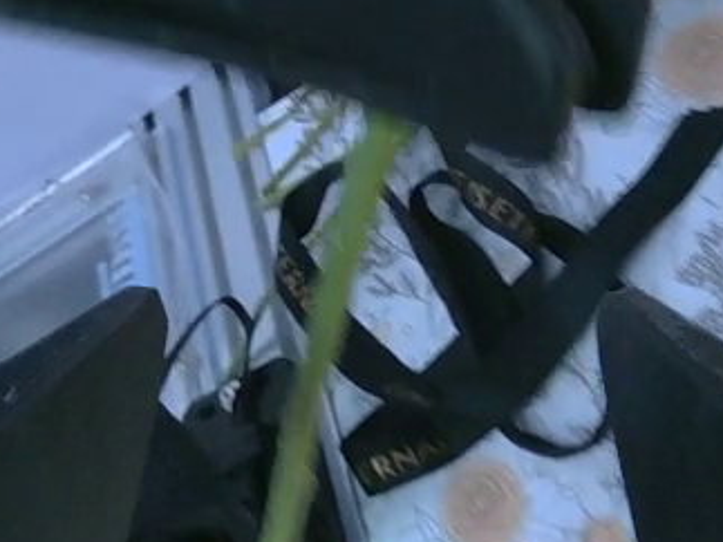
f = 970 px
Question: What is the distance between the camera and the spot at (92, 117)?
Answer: I'd say 23.9 inches.

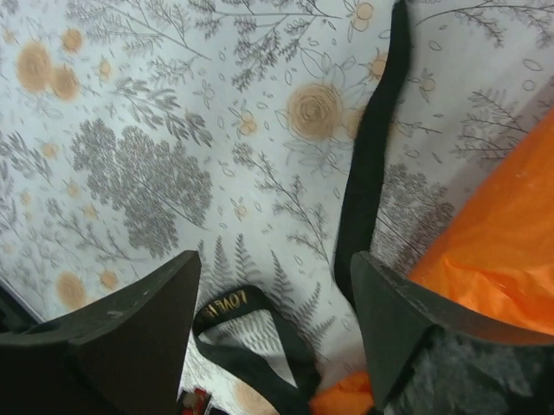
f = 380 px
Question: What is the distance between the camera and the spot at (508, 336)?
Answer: I'd say 2.5 inches.

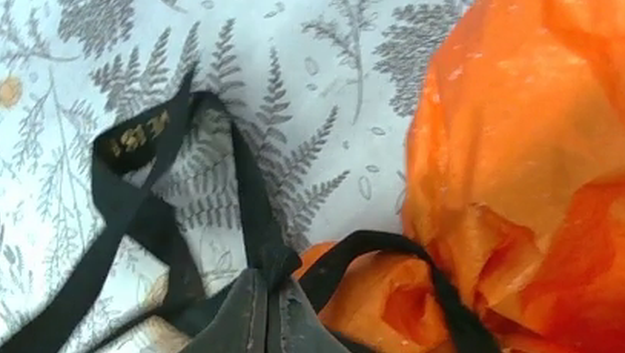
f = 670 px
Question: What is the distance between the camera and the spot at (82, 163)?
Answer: I'd say 13.5 inches.

